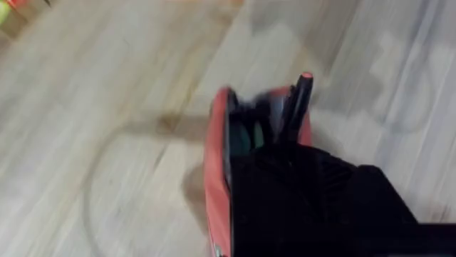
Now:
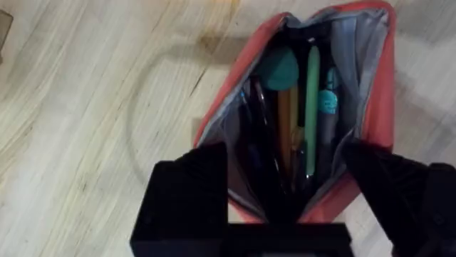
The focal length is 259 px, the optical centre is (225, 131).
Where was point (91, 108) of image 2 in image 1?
[49, 190]
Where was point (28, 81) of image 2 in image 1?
out of view
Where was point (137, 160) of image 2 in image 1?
[97, 240]
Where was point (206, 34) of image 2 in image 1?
[166, 116]
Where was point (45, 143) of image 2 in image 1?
out of view
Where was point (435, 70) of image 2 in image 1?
[354, 136]
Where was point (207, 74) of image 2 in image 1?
[169, 149]
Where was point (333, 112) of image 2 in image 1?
moved
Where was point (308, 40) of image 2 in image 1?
[253, 118]
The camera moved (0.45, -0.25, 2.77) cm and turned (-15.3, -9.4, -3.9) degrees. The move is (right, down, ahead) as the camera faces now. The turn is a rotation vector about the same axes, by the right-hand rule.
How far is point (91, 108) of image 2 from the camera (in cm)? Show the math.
In image 1: (49, 190)
Lens distortion: small
With the camera's turn undone = (49, 190) rotated by (15.3, 9.4, 3.9) degrees = (107, 108)
Disparity in x = 107 - 91 = 16 px
Pixels from centre = 107 - 225 = -118 px
Depth = (focal length * move right - pixels from centre * move ahead) / disparity = (259 * 0.45 - (-118) * 2.77) / 16 = (116.55 - (-326.86)) / 16 = 443.41 / 16 = 27.7 cm
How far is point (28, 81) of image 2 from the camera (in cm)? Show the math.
In image 1: out of view, so can't triangulate
Estimated depth ≈ 28.1 cm
